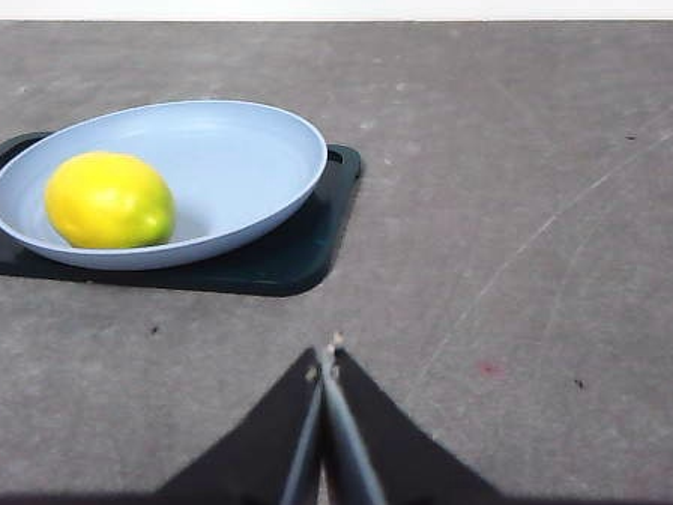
1. I need to know which of pixel 349,367 and pixel 672,346 is farther from the camera.
Pixel 672,346.
2. Pixel 624,15 and pixel 66,399: which of them is farther from the lens?
Pixel 624,15.
3. Please report the distance between the lens and pixel 131,289. Give it in centimetres.
36.3 cm.
4. In this photo, does pixel 540,465 lie less than 14 cm from the point the shot was taken from? (Y/N)
N.
